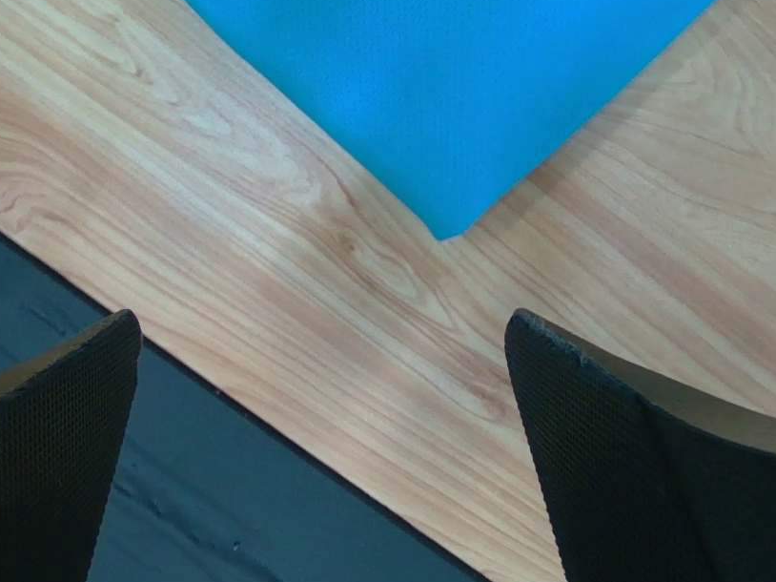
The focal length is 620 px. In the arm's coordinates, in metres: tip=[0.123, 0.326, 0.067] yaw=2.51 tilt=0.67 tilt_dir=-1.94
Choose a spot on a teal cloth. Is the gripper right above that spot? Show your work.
Teal cloth: pixel (448, 27)
Spot straight below the gripper: (361, 263)
Error right in the image ≈ 0.026 m
Error up in the image ≈ 0.071 m
Image right, in the arm's axes = (cos(yaw), sin(yaw)) = (cos(2.51), sin(2.51)) = (-0.807, 0.590)
Image up, in the arm's axes = (-sin(yaw), cos(yaw)) = (-0.590, -0.807)
Move = error right × image right + error up × image up = 0.026 × (-0.807, 0.590) + 0.071 × (-0.590, -0.807) = (-0.063, -0.042) m
New position = tip + move = (0.123, 0.326) + (-0.063, -0.042) = (0.060, 0.284) m
Length of the move = √((-0.063)² + (-0.042)²) = 0.076 m
Lined up (within 0.02 m)? 0.076 ≥ 0.02, so no
